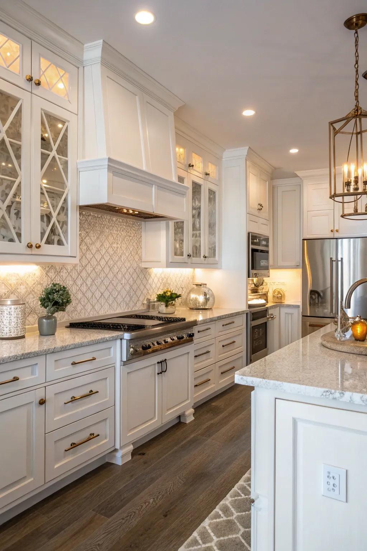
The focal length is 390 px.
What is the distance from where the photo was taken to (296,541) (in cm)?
150

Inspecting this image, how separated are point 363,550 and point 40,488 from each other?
1.62 meters

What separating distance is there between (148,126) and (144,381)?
2.03 meters

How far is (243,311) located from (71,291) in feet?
7.44

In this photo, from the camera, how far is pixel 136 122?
308 centimetres

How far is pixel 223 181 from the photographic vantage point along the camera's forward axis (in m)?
4.96

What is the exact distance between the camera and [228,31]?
249 centimetres

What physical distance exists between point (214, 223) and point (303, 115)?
1592mm

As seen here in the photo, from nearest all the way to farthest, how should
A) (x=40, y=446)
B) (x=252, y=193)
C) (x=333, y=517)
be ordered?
(x=333, y=517) → (x=40, y=446) → (x=252, y=193)

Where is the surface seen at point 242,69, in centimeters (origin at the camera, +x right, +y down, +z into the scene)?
(44, -154, 294)

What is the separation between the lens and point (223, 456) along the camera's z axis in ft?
9.34

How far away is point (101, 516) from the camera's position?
2.11 m

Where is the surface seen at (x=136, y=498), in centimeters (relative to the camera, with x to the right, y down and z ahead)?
(-27, 129, 229)

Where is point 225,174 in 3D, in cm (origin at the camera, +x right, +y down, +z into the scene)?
(53, -126, 494)

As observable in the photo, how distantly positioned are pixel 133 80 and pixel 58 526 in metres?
2.97

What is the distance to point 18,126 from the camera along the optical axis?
2.30 m

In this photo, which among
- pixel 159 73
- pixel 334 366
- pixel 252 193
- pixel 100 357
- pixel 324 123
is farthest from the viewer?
pixel 252 193

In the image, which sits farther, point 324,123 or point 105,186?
point 324,123

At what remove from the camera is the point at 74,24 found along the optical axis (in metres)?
2.45

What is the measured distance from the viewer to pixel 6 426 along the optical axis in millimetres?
1951

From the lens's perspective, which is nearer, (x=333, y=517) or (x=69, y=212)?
(x=333, y=517)

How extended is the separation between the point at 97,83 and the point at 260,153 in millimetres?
2760

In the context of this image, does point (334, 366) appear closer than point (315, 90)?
Yes
